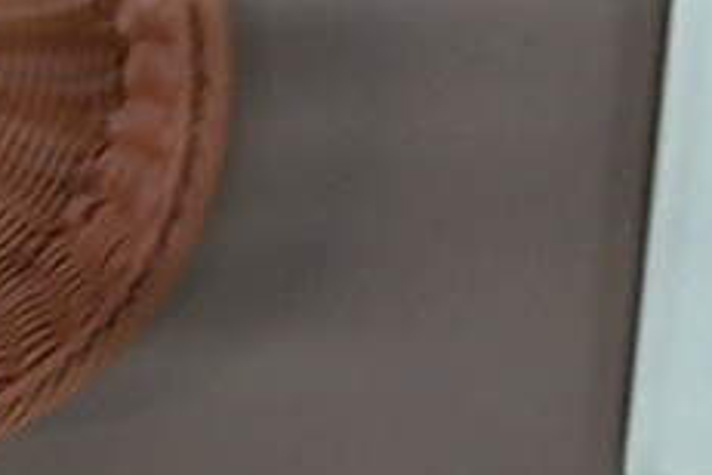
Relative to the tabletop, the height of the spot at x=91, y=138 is 16 mm.
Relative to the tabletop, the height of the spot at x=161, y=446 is 0 mm.
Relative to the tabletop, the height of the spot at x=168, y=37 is 49 mm.
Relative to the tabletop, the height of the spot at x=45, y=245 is 20 mm.
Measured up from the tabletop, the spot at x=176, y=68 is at 53 mm.
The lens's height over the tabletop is 438 mm.
